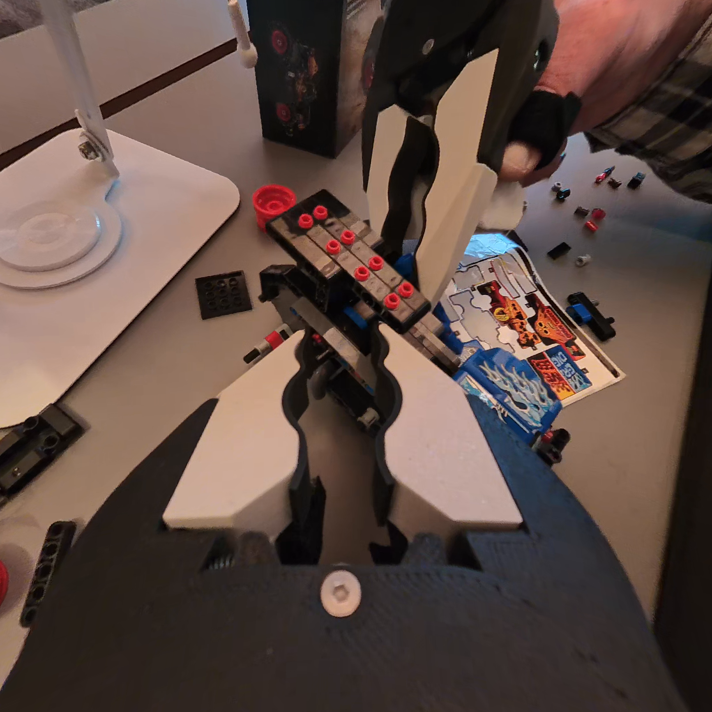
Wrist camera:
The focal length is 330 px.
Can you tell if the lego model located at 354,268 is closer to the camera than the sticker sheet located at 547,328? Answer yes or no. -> Yes
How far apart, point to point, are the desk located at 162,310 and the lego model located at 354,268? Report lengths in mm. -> Around 147 mm
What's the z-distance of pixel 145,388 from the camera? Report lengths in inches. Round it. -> Around 7 in
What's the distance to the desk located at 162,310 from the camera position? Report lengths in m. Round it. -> Around 0.21 m
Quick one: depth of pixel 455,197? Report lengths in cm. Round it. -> Around 14 cm
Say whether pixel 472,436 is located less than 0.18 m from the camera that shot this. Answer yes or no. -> Yes
